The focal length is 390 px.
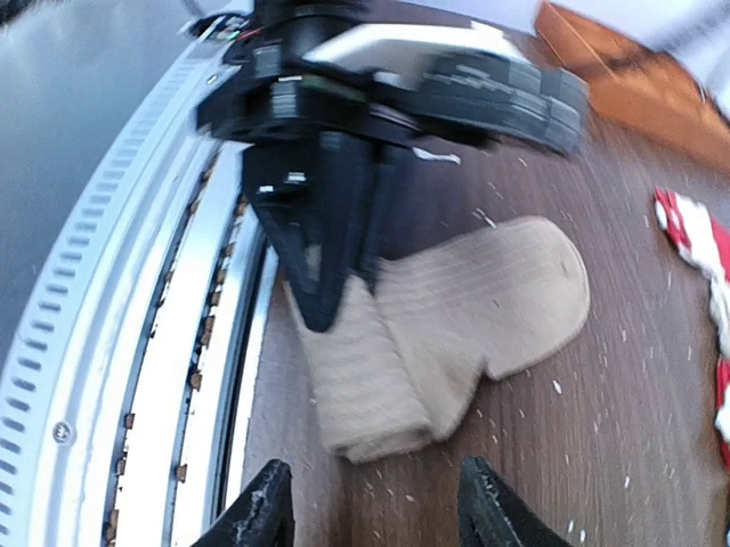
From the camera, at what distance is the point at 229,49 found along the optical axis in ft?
1.011

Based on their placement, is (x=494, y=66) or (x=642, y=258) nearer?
(x=494, y=66)

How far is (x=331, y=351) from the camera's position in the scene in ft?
0.538

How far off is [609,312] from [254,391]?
0.704 ft

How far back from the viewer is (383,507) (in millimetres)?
144

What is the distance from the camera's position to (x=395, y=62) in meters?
0.114

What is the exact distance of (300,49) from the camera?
138mm

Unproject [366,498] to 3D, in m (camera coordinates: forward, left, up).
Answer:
(0.145, 0.001, -0.097)

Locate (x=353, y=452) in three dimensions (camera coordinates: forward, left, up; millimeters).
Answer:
(152, 7, -77)

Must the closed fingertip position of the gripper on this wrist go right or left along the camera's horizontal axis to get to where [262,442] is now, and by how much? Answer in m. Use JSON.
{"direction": "left", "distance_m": 0.048}

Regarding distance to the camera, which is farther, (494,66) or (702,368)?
(702,368)

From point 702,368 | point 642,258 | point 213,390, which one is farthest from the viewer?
point 642,258

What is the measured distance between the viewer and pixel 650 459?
16.5 centimetres

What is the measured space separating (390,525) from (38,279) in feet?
0.742

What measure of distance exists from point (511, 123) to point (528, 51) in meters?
0.447

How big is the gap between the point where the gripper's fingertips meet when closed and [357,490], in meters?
0.068

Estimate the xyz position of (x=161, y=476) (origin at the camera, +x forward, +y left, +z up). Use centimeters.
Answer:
(13.5, 9.0, -8.9)

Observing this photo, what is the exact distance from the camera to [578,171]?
0.291 m

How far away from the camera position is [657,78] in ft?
1.271

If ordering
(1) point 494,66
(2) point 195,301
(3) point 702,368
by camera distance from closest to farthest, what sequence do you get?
(1) point 494,66, (2) point 195,301, (3) point 702,368

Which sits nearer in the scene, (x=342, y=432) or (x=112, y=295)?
(x=342, y=432)

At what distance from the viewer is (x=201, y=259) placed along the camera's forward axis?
19.4 centimetres

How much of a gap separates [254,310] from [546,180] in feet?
0.763

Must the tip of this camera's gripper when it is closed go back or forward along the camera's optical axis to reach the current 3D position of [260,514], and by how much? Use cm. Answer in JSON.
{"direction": "back", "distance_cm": 2.4}

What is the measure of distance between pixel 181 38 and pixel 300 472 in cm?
40.6

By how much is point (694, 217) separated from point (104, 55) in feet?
2.001

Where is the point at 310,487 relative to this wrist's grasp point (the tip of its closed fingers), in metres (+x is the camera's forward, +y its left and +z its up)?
(0.053, 0.027, -0.036)
